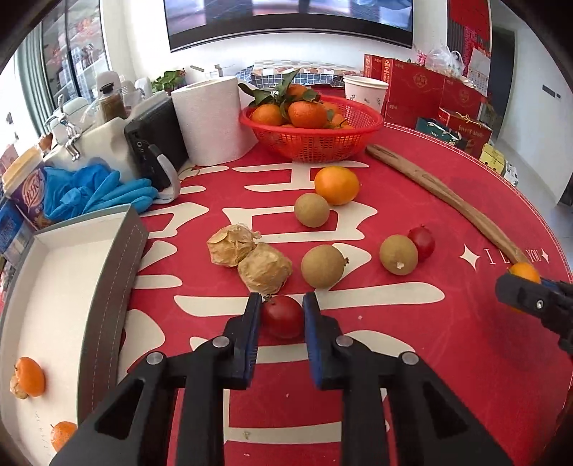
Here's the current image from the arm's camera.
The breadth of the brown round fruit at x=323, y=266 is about 2.6cm.
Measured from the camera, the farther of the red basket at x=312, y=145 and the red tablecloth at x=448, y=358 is the red basket.
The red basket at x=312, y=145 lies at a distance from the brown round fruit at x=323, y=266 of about 13.1cm.
